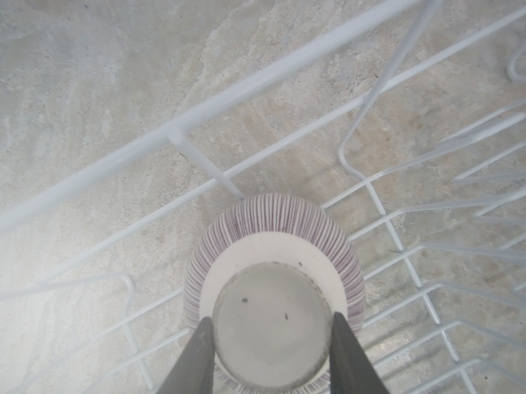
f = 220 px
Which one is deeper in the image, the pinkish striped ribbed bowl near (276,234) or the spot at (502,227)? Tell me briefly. That would be the spot at (502,227).
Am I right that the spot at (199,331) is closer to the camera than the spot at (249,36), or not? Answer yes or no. yes
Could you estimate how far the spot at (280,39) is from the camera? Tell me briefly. I'd say 18.2 cm.
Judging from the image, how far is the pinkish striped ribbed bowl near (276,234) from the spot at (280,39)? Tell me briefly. Around 16.1 cm.
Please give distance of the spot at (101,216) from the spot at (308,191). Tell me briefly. 16.7 cm
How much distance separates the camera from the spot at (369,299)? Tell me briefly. The spot at (369,299) sits about 16.9 cm away.
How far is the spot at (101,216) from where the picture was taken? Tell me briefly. 18.0 cm or so.
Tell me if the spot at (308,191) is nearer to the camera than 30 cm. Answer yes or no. yes
